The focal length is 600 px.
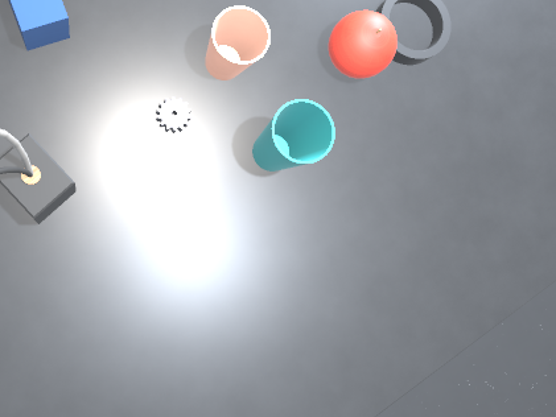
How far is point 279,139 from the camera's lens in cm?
77.5

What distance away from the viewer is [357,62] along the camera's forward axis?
0.758 meters

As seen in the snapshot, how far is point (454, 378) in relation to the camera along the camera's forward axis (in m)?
1.710

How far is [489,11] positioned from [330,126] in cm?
36.6

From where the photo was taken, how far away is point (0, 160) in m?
0.599

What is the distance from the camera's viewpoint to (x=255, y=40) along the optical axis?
72.2 cm

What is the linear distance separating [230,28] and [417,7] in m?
0.285

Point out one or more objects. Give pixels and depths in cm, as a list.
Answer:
- cup [237,41]: 75.2 cm

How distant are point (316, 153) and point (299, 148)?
61 millimetres

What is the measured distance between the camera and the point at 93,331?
2.238 ft

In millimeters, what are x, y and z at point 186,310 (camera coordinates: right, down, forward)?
(-111, 124, 720)

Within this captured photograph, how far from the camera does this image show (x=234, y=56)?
0.768 meters

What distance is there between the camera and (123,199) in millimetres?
709

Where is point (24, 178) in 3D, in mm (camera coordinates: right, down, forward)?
(-266, -32, 600)
